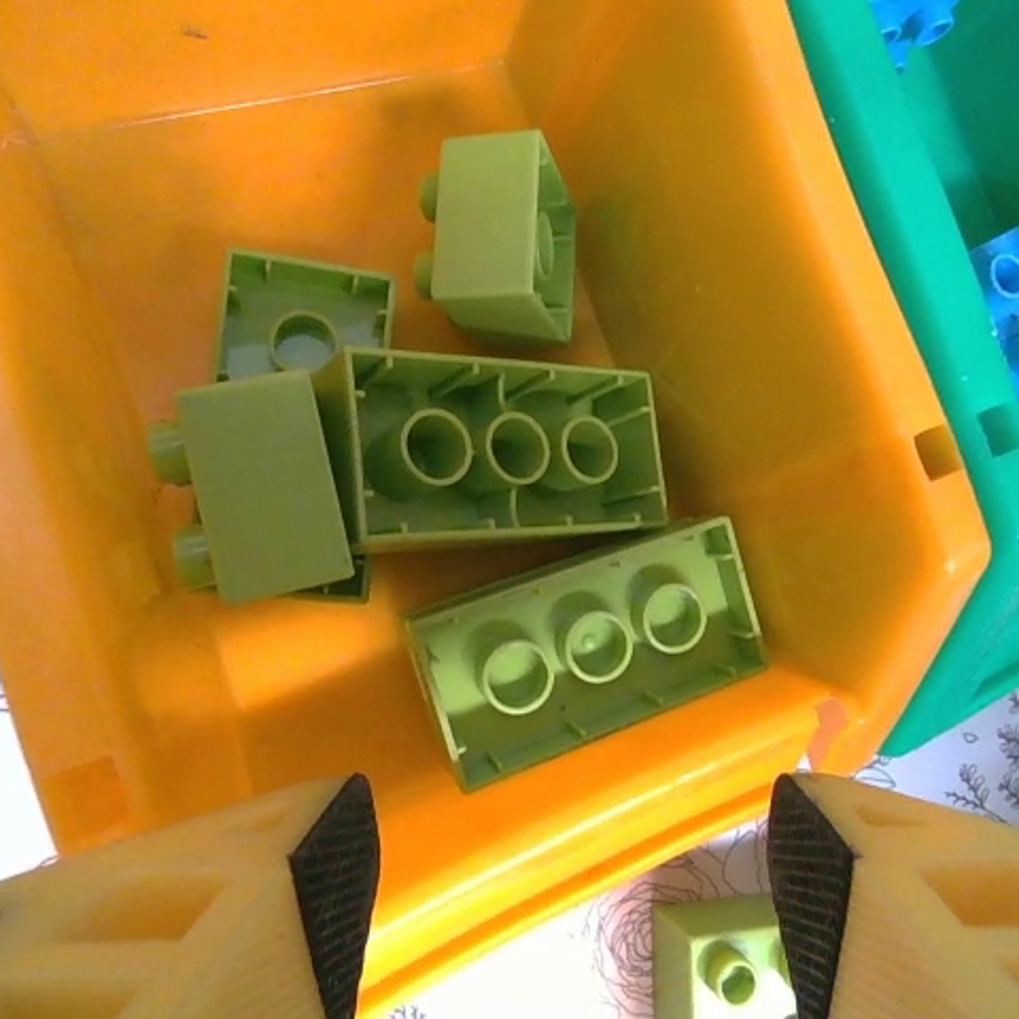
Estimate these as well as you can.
Which direction on screen, down or up, brings the long lime green lego at (538, 663) to the lime green brick at (495, 270)?
up
Given a maximum jaw aperture of 1.5 cm, is the long lime green lego at (538, 663) narrow enough to be grasped between the jaws?
no
